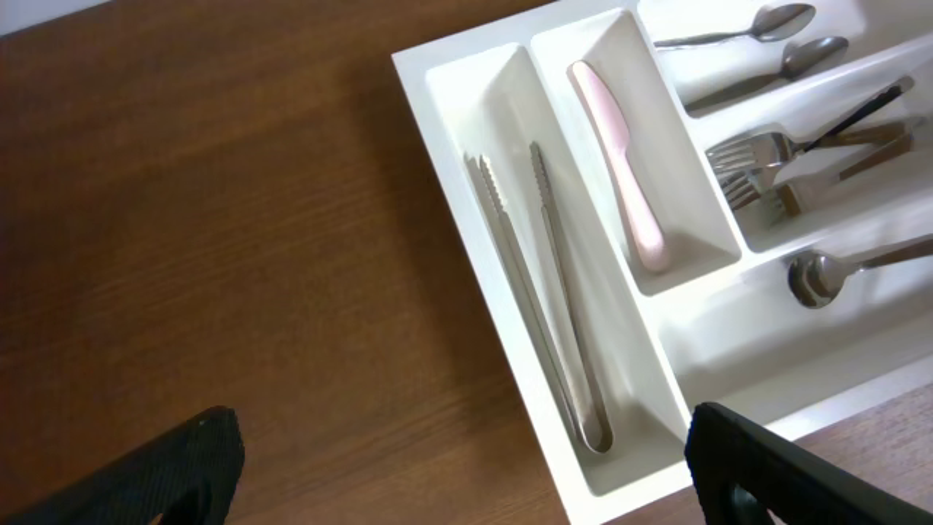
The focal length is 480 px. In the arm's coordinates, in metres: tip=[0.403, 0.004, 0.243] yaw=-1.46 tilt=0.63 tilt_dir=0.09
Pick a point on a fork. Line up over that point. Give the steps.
Fork: pixel (766, 150)
Spot straight below the gripper: (461, 368)
Error right in the picture ≈ 0.235 m
Error up in the picture ≈ 0.168 m
Picture right, in the arm's axes = (cos(yaw), sin(yaw)) = (cos(-1.46), sin(-1.46)) = (0.111, -0.994)
Picture up, in the arm's axes = (-sin(yaw), cos(yaw)) = (0.994, 0.111)
Move = error right × picture right + error up × picture up = 0.235 × (0.111, -0.994) + 0.168 × (0.994, 0.111) = (0.193, -0.215) m
Target = tip + move = (0.403, 0.004) + (0.193, -0.215) = (0.596, -0.211) m
Length of the move = √(0.193² + (-0.215)²) = 0.289 m
Lined up before the move (within 0.02 m)? 0.289 ≥ 0.02, so no
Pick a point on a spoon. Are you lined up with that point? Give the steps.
Spoon: pixel (779, 22)
Spot straight below the gripper: (461, 368)
Error right in the picture ≈ 0.257 m
Error up in the picture ≈ 0.279 m
Picture right, in the arm's axes = (cos(yaw), sin(yaw)) = (cos(-1.46), sin(-1.46)) = (0.111, -0.994)
Picture up, in the arm's axes = (-sin(yaw), cos(yaw)) = (0.994, 0.111)
Move = error right × picture right + error up × picture up = 0.257 × (0.111, -0.994) + 0.279 × (0.994, 0.111) = (0.306, -0.224) m
Target = tip + move = (0.403, 0.004) + (0.306, -0.224) = (0.709, -0.220) m
Length of the move = √(0.306² + (-0.224)²) = 0.379 m
Lined up (within 0.02 m)? 0.379 ≥ 0.02, so no
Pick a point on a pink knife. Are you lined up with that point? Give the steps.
Pink knife: pixel (604, 111)
Spot straight below the gripper: (461, 368)
Error right in the picture ≈ 0.111 m
Error up in the picture ≈ 0.199 m
Picture right, in the arm's axes = (cos(yaw), sin(yaw)) = (cos(-1.46), sin(-1.46)) = (0.111, -0.994)
Picture up, in the arm's axes = (-sin(yaw), cos(yaw)) = (0.994, 0.111)
Move = error right × picture right + error up × picture up = 0.111 × (0.111, -0.994) + 0.199 × (0.994, 0.111) = (0.210, -0.088) m
Target = tip + move = (0.403, 0.004) + (0.210, -0.088) = (0.613, -0.084) m
Length of the move = √(0.210² + (-0.088)²) = 0.228 m
Lined up (within 0.02 m)? 0.228 ≥ 0.02, so no
